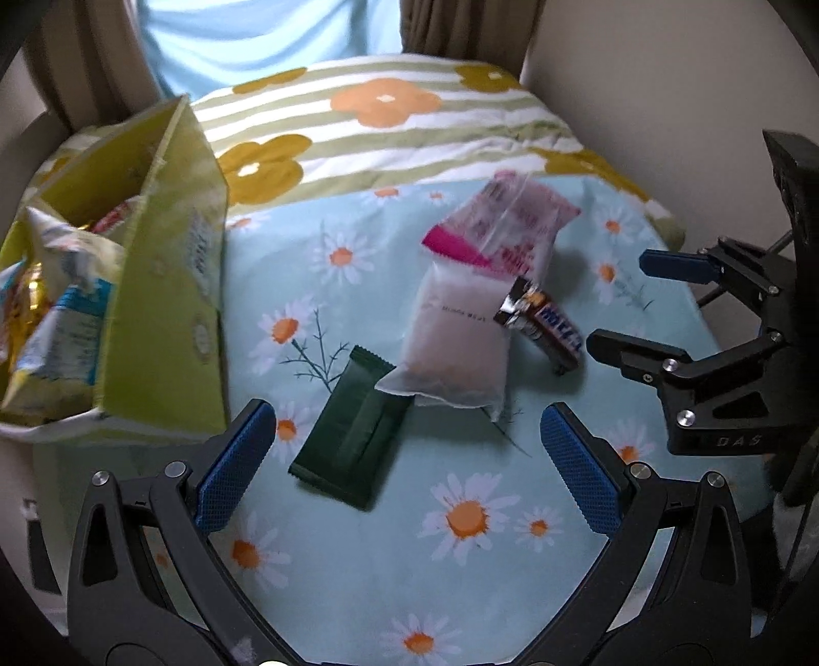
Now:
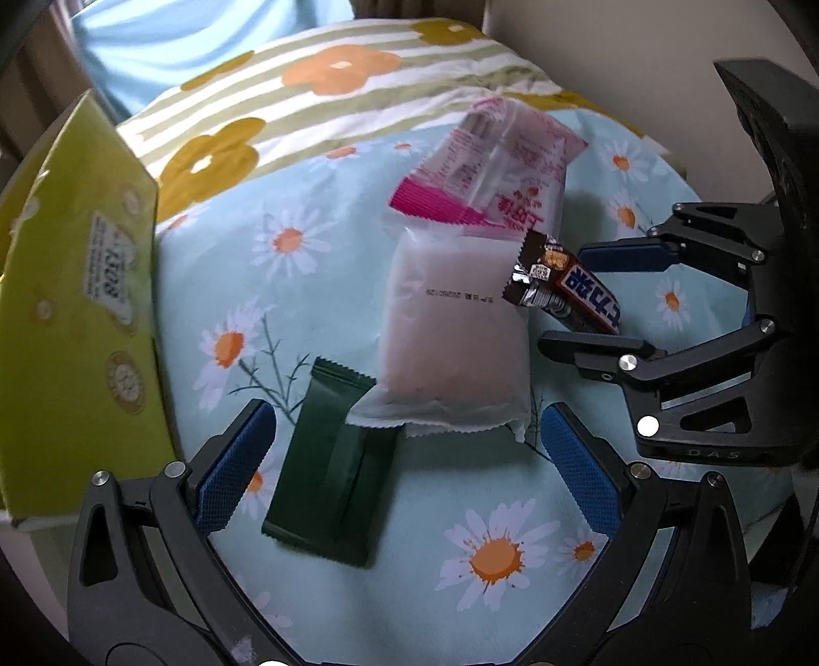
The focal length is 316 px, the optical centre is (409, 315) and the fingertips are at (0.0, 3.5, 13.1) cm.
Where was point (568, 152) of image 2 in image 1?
[562, 219]
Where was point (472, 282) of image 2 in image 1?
[474, 306]
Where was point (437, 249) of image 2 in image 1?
[453, 280]
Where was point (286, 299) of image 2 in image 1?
[335, 300]
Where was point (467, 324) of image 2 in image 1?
[466, 334]
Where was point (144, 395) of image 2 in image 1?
[210, 352]
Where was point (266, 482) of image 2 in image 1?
[299, 433]
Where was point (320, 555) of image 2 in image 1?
[331, 495]
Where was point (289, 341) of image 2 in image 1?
[335, 331]
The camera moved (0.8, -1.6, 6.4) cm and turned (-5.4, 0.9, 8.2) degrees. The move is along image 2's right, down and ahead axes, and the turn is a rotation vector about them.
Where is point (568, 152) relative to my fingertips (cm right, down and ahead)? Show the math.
Same point in image 1: (562, 219)
Lens distortion: too large to triangulate
Estimated depth ≈ 16.5 cm
Right of the camera ≈ 10.3 cm
Down from the camera ≈ -10.5 cm
Offset = (right, down, depth) - fingertips = (10.3, -10.5, 16.5) - (0.0, 3.5, 13.1) = (10.3, -14.0, 3.4) cm
Between the fingers? no
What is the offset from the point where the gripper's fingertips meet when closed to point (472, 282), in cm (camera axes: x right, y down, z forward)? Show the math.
Same point in image 1: (474, 306)
Lens distortion: small
Corrected for the turn = (474, 306) rotated by (5.4, -0.9, -8.2) degrees = (465, 267)
Shift in y = 267 - 282 = -15 px
Pixels from centre = 267 - 315 = -48 px
Depth = (focal length * move down - pixels from centre * move ahead) / shift = (316 * (-1.6) - (-48) * 6.4) / (-15) = (-505.6 - (-307.2)) / (-15) = -198.4 / (-15) = 13.2 cm
Right of the camera = (x - centre x) * depth / focal length = (472 - 409) * 13.2 / 316 = 2.6 cm
Down from the camera = (y - centre y) * depth / focal length = (282 - 315) * 13.2 / 316 = -1.4 cm
Offset = (right, down, depth) - fingertips = (2.6, -1.4, 13.2) - (0.0, 3.5, 13.1) = (2.6, -4.9, 0.1) cm
Between the fingers? no
